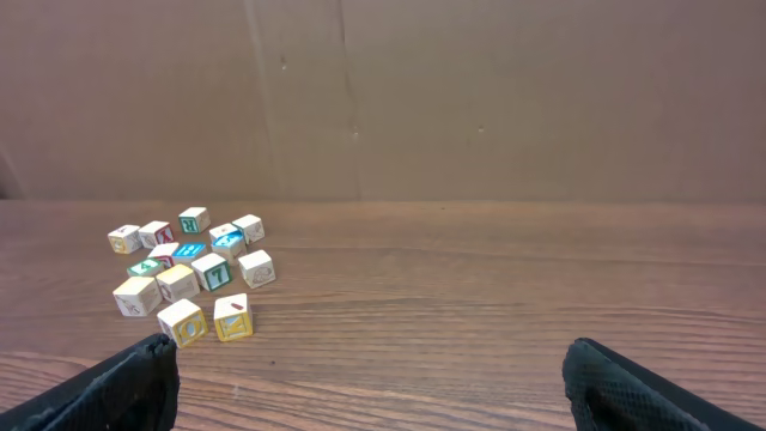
**Question:** Report the depth value at the blue-faced cube at pixel (x=211, y=268). I need it in centimetres. A rough figure will do. Reply in plain English.
**Answer:** Close to 44 centimetres.

**Question:** I'm about to grab the butterfly cube at pixel (x=256, y=265). How wide is it? I need it in centimetres. A rough figure will do. Reply in plain English.
**Answer:** About 3 centimetres.

**Question:** Would a ruler show the yellow-faced cube at pixel (x=232, y=307) as wider than 1 centimetre? True or false?
**Answer:** true

**Question:** Work out how far the butterfly cube at pixel (x=256, y=265) is from the camera's viewpoint. I need it in centimetres. A rough figure will do. Reply in plain English.
**Answer:** Roughly 44 centimetres from the viewpoint.

